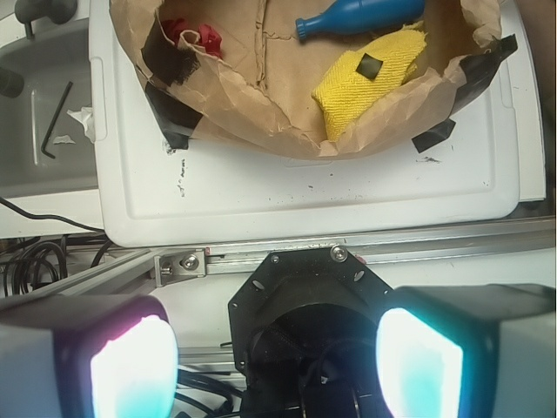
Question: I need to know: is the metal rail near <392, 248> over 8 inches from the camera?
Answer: Yes.

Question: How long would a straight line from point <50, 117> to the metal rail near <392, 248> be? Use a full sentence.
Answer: In the real scene, point <50, 117> and the metal rail near <392, 248> are separated by 15.5 inches, point to point.

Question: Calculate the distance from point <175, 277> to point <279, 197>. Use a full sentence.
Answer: The distance from point <175, 277> to point <279, 197> is 5.1 inches.

